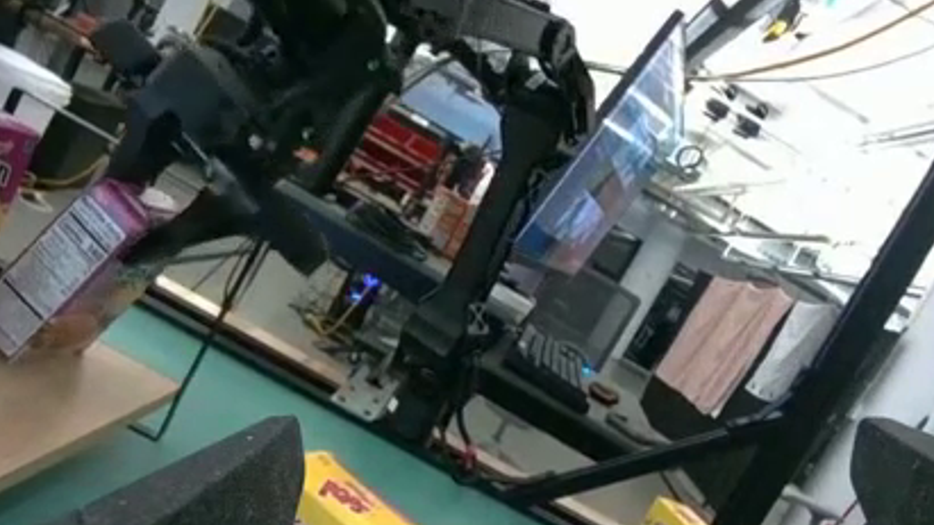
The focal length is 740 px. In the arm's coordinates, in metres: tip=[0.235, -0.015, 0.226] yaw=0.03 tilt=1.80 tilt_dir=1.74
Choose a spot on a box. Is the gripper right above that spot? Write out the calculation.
Box: pixel (62, 271)
Spot straight below the gripper: below the picture
Offset right in the picture ~ -0.251 m
Offset up in the picture ~ 0.321 m
Picture right, in the arm's axes = (cos(yaw), sin(yaw)) = (cos(0.03), sin(0.03)) = (1.000, 0.030)
Picture up, in the arm's axes = (-sin(yaw), cos(yaw)) = (-0.030, 1.000)
Move = offset right * picture right + offset up * picture up = -0.251 * (1.000, 0.030) + 0.321 * (-0.030, 1.000) = (-0.261, 0.313) m
Goal = tip + move = (0.235, -0.015) + (-0.261, 0.313) = (-0.026, 0.298) m
Length of the move = sqrt((-0.261)**2 + 0.313**2) = 0.408 m
Lined up (within 0.02 m)? 0.408 >= 0.02, so no
